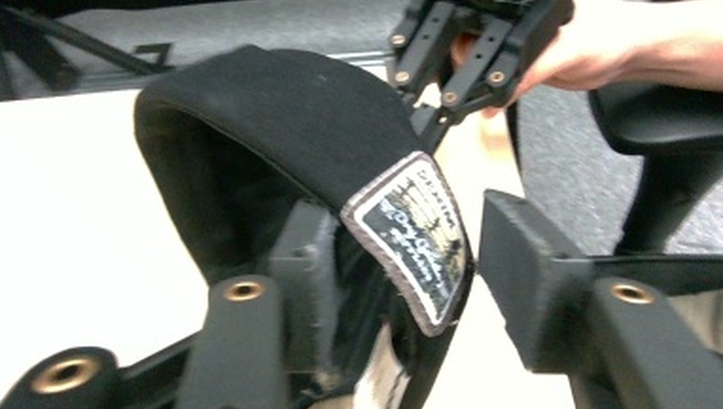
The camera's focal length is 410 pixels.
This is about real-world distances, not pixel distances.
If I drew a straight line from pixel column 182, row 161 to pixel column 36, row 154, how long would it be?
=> About 35.4 cm, straight-line.
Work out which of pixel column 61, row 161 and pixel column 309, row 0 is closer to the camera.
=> Pixel column 61, row 161 is closer.
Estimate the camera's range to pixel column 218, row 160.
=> Depth: 13.7 cm.
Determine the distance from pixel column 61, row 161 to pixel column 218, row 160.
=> Around 32.3 cm, point to point.
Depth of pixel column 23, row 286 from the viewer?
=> I'd estimate 31.3 cm.
